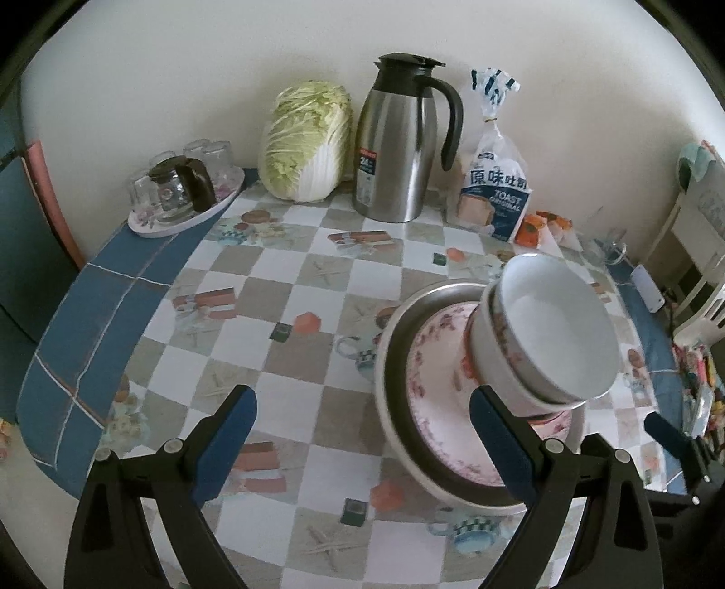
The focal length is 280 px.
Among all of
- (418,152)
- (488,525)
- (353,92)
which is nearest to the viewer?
(488,525)

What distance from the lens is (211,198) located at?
41.3 cm

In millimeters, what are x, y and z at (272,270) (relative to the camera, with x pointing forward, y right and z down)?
(360, -120, -55)

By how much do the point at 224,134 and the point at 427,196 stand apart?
1.556ft

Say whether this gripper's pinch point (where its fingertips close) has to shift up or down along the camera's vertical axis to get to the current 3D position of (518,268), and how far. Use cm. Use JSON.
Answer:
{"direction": "up", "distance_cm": 6.5}

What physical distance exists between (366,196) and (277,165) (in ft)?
0.497

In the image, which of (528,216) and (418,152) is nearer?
(418,152)

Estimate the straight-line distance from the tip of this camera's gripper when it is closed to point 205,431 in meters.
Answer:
0.076

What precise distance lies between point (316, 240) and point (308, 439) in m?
0.280

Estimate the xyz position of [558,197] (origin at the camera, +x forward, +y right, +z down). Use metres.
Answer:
(0.479, 0.450, -0.260)

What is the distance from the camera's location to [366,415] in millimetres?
254

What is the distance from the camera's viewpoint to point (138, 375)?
24.6cm

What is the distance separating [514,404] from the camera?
149 mm

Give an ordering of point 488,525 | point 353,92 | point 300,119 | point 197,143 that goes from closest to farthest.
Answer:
point 488,525 < point 300,119 < point 353,92 < point 197,143

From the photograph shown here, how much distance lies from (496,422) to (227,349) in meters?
0.281

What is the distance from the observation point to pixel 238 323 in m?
0.305

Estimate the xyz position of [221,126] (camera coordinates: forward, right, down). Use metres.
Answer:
(0.467, -0.316, -0.417)

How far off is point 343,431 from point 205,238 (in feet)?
1.186

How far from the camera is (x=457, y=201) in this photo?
1.361 feet

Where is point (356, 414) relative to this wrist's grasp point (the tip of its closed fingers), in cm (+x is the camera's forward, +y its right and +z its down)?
(12.3, -0.4, 6.4)

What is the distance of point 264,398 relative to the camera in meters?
0.255

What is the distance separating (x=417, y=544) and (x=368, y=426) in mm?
126

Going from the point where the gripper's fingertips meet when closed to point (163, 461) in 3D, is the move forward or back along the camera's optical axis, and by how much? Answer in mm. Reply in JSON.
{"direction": "back", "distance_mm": 74}

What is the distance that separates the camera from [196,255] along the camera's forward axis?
0.367m

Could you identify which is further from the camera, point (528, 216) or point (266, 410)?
point (528, 216)

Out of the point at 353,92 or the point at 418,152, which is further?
the point at 353,92

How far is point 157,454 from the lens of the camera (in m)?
0.059
